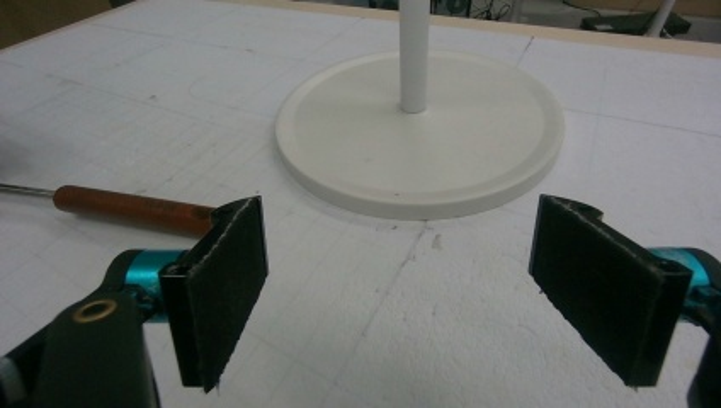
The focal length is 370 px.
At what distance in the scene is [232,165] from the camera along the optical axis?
0.26 metres

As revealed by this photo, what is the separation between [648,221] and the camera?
0.20 m

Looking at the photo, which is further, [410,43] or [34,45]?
[34,45]

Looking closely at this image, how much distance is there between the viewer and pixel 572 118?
271 millimetres

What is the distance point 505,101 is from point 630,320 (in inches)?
9.23

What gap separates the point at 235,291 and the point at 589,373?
0.14 metres

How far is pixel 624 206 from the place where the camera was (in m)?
0.21

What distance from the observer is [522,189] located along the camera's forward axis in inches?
8.50

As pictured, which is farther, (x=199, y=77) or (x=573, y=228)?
(x=199, y=77)

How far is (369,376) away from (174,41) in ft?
1.54

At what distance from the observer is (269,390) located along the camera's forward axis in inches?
5.96

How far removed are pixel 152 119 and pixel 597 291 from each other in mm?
348

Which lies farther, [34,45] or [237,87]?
[34,45]

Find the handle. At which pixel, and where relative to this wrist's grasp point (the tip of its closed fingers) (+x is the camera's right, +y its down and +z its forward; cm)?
[128,208], offset (-14.4, -0.4, 10.2)

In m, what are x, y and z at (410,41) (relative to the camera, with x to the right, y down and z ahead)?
(0.032, -0.104, 0.237)

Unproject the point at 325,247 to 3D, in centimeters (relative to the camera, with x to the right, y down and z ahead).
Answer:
(-1.9, 2.4, 20.3)

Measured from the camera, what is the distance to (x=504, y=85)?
290 millimetres

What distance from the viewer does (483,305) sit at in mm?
171
